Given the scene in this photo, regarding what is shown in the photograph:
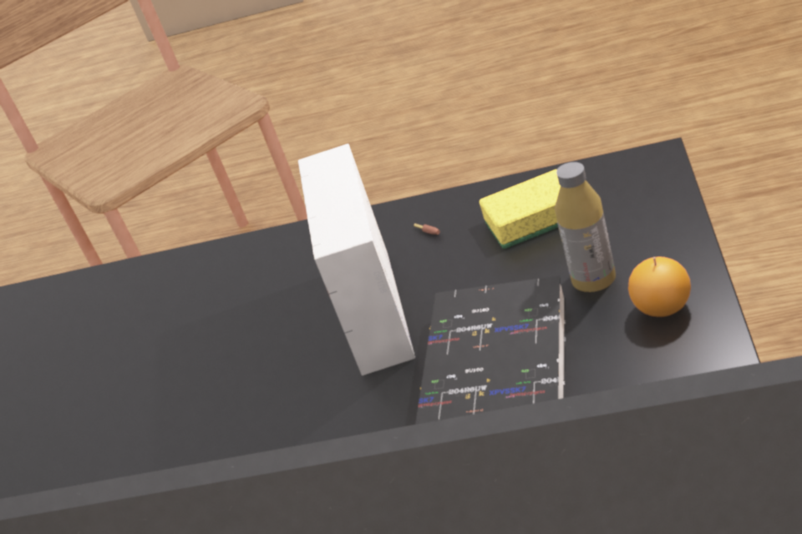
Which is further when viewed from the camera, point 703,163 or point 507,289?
point 703,163

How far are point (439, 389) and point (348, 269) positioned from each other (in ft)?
0.515

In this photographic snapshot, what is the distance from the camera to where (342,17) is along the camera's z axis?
3735 mm

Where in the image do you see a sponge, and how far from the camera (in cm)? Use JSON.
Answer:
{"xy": [522, 210], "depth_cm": 133.8}

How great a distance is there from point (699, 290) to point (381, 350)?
355 mm

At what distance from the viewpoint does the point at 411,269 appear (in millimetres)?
1369

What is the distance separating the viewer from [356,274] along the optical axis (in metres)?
1.154

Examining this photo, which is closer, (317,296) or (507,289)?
(507,289)

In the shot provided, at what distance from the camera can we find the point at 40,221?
3153 millimetres

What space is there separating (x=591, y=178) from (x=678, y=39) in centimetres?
170.5

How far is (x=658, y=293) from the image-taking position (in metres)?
1.136

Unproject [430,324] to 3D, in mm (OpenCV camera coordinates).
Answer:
(33, 64, 1219)

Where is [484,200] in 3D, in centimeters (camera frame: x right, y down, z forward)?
(10.6, -8.4, 137.8)

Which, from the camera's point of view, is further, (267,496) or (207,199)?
(207,199)

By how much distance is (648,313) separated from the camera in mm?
1157

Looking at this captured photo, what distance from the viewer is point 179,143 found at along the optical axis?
2.239 meters

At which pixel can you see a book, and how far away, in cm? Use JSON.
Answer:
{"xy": [494, 349], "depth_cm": 115.5}

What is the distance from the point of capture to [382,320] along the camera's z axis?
3.914 feet

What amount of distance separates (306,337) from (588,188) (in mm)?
386
